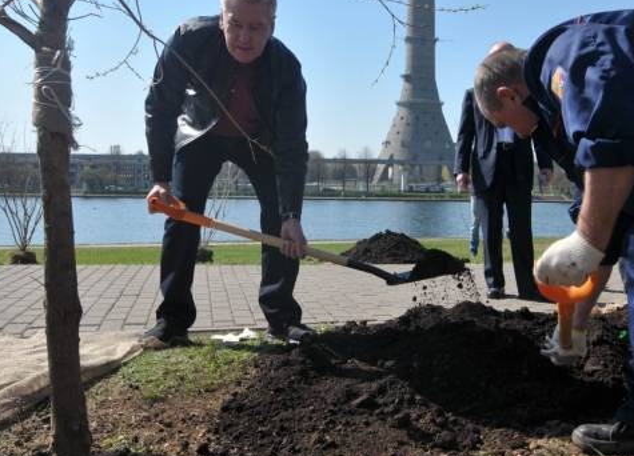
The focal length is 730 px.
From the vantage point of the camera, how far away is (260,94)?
4.56m

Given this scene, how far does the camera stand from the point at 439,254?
5034mm

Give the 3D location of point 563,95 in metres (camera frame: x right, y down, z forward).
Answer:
(0.78, -0.42, 2.24)

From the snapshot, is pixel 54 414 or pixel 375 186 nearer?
pixel 54 414

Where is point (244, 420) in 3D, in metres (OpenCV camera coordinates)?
(-0.30, 0.81, 3.12)

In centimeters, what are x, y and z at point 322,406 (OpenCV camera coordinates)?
(3, 75, 312)

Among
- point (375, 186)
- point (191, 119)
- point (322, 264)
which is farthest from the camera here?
point (375, 186)

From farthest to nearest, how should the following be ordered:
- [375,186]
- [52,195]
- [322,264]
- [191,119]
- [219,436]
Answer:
[375,186], [322,264], [191,119], [219,436], [52,195]

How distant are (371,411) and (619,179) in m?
1.44

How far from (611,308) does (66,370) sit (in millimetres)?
4036

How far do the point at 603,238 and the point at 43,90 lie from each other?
170cm

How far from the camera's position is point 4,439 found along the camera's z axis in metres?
3.19

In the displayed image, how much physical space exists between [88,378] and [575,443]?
2.42 metres

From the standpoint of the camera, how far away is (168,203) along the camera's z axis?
13.9 ft

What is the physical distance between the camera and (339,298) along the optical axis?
6901 millimetres

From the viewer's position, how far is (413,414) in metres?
2.96

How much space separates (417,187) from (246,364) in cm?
6462

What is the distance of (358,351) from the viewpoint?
4.01 m

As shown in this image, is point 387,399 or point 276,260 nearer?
point 387,399

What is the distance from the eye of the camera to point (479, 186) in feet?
21.9

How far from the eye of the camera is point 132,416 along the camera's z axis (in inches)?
132

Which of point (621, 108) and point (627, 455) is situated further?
point (627, 455)

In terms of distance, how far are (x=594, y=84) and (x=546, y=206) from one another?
44741mm
